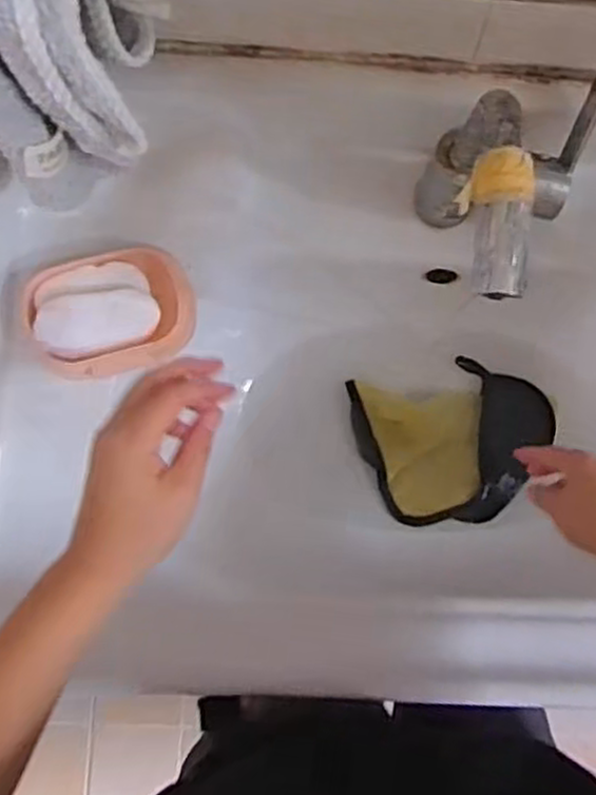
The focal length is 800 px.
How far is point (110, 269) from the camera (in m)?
0.607
